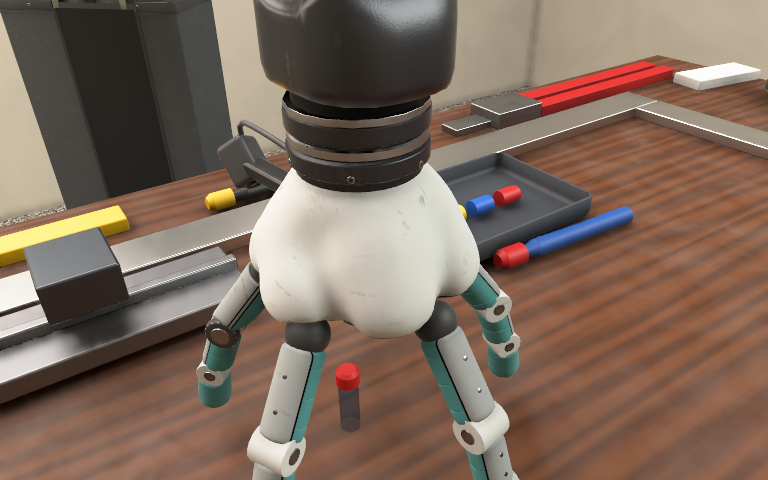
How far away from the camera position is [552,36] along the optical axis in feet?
10.570

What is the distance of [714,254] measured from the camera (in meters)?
0.515

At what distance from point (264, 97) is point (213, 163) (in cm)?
166.9

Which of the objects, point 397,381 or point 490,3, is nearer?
point 397,381

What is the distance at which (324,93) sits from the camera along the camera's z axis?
198 mm

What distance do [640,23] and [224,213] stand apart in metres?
2.781

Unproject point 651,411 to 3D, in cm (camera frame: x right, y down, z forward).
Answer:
(16.6, 10.6, 36.7)

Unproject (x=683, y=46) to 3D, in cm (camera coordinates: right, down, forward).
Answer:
(133.7, -86.4, 264.5)

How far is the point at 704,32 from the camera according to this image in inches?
100.43

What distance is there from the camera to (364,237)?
0.226 metres

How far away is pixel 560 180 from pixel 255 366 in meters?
0.348

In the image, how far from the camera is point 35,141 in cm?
213.8

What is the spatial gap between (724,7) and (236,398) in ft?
9.100

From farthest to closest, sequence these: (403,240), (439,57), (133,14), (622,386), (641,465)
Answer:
(133,14), (622,386), (641,465), (403,240), (439,57)

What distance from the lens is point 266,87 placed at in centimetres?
255.5

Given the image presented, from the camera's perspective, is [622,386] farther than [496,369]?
Yes

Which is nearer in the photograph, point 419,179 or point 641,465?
point 419,179

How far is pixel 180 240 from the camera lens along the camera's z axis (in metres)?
0.522

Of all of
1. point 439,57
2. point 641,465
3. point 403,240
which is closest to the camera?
point 439,57

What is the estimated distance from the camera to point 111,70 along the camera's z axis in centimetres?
90.5

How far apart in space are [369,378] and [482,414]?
0.157 meters

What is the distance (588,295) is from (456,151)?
0.880 feet

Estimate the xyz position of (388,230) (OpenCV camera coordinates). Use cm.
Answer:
(0.2, -0.4, 22.7)
